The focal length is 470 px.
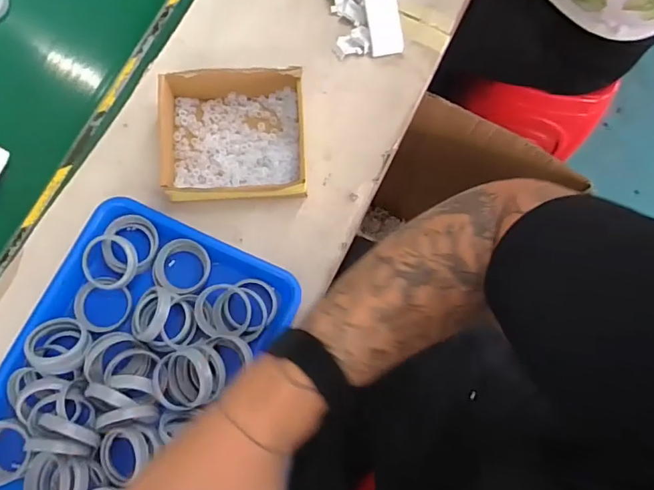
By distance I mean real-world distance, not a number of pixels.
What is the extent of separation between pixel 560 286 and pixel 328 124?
0.355 meters

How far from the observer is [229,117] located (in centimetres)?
58.1

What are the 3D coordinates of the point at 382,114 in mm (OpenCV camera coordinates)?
(68, -163, 602)

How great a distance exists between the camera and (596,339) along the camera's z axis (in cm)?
31.1

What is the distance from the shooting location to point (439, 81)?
1.007 meters

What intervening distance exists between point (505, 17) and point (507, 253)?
64.3 centimetres

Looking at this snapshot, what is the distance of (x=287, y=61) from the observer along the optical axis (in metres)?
0.617

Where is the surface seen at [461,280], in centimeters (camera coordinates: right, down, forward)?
(8.9, 2.4, 31.4)

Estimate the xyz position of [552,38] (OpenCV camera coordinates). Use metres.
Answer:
(0.412, -0.377, 0.897)

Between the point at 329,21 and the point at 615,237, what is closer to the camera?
the point at 615,237

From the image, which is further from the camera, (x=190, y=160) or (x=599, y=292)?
(x=190, y=160)

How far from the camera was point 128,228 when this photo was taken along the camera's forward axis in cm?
54.1

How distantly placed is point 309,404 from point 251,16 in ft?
1.754

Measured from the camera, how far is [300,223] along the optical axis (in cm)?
55.4

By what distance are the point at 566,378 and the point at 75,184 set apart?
0.543m

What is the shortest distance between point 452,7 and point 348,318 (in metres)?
0.528

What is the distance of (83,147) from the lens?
1.851 ft

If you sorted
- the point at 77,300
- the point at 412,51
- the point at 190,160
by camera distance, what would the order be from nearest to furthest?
the point at 77,300 → the point at 190,160 → the point at 412,51

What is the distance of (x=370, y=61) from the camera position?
622mm

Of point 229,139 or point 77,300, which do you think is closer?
point 77,300

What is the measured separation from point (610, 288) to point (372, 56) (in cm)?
43.8

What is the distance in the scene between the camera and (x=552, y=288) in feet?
1.146

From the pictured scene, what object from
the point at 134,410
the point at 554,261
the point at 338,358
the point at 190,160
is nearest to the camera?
the point at 338,358
